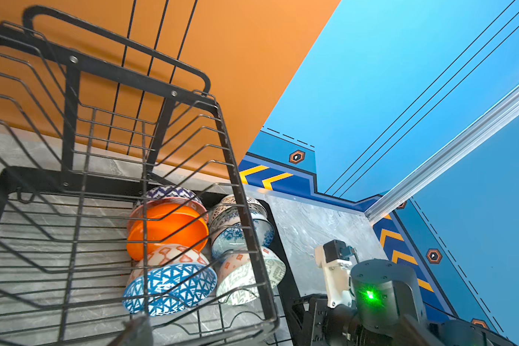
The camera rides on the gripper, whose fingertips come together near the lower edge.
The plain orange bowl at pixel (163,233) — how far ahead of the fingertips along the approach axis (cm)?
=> 20.7 centimeters
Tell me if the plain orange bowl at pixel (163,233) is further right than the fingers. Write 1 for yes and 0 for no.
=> 0
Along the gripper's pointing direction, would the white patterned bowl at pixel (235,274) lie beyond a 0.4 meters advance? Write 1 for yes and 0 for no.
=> 0
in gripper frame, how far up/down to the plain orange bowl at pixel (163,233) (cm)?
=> down: 10.7 centimeters
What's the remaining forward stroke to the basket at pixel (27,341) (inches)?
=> 4.8 inches
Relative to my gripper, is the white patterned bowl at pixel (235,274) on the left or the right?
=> left
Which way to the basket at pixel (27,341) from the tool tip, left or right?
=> left
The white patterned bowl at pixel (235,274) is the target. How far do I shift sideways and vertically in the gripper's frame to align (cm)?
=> left: 5.4 centimeters / down: 17.9 centimeters
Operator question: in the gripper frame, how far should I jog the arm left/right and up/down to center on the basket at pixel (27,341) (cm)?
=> left: 27.7 centimeters / down: 18.4 centimeters
